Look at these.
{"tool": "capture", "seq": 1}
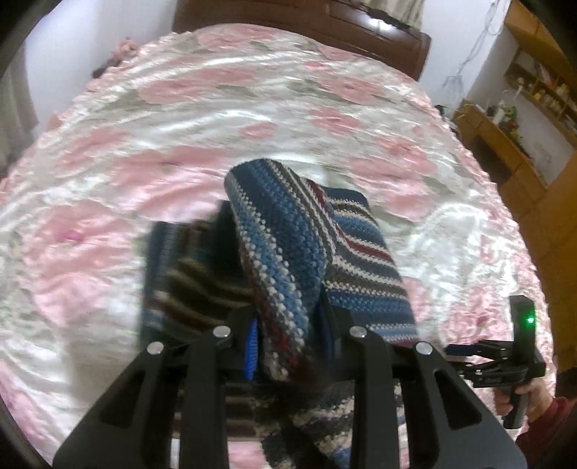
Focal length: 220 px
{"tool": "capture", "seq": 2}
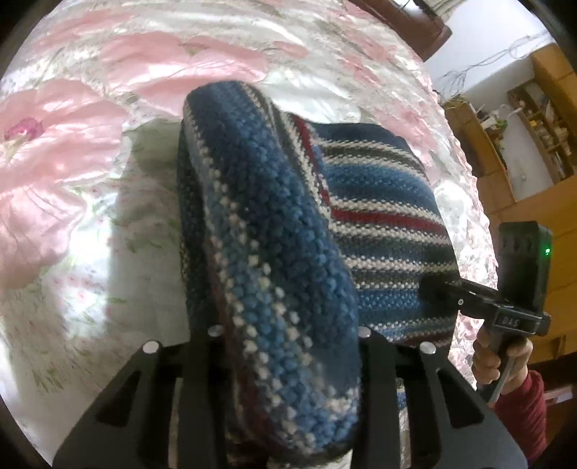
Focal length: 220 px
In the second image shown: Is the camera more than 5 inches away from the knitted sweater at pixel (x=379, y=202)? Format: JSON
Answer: {"value": true}
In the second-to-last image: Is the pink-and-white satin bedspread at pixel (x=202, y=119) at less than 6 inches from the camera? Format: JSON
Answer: {"value": false}
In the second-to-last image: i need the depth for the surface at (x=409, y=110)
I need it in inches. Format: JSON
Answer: {"value_in": 30.9}
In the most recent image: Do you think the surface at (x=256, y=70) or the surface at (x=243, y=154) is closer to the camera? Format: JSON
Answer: {"value": "surface at (x=243, y=154)"}
